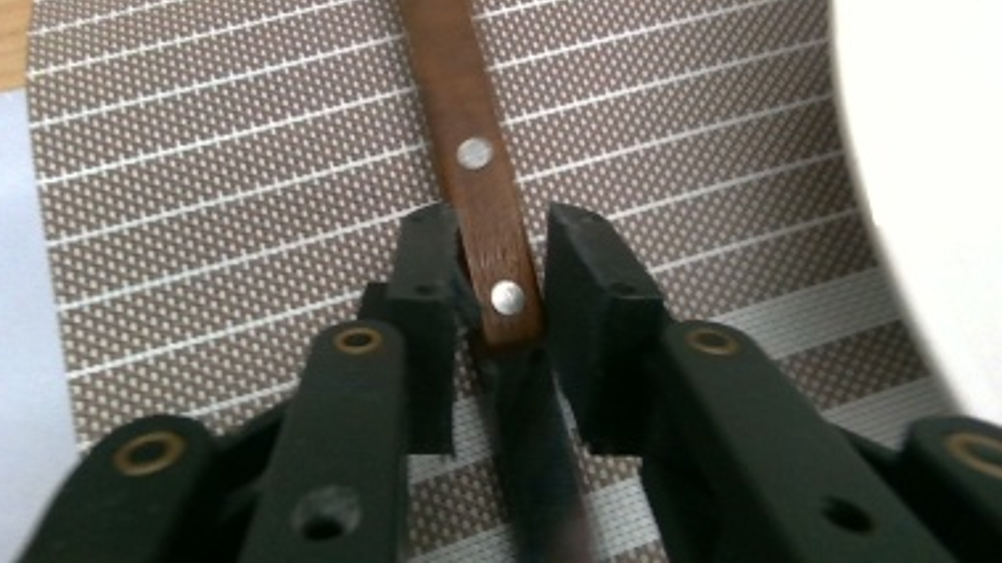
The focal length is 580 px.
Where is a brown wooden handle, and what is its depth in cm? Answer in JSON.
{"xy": [448, 62], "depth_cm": 10.1}
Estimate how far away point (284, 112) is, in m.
0.120
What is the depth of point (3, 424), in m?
0.102
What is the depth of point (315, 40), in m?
0.124
